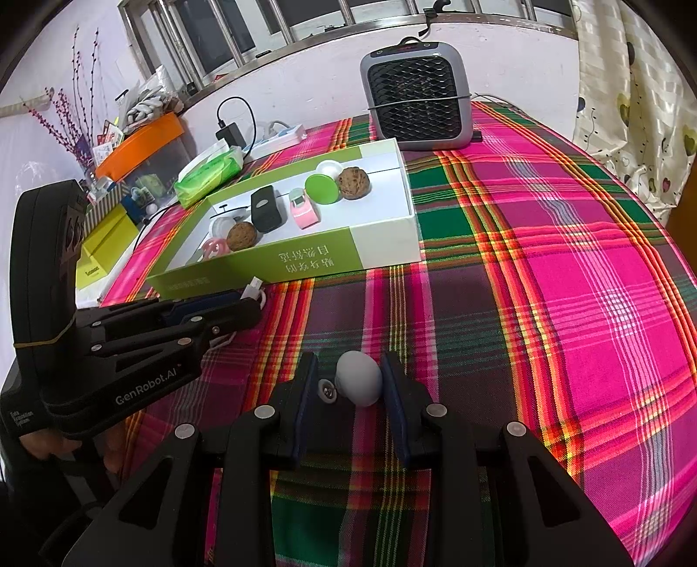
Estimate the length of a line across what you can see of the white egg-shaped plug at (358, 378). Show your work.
True size ≈ 2.0 cm
Edge pixels: (345, 396), (373, 359)
Apparent size = √((373 − 345)² + (396 − 359)²) = 46 px
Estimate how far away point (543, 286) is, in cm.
12.5
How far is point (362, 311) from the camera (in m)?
0.155
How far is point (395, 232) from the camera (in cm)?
14.7
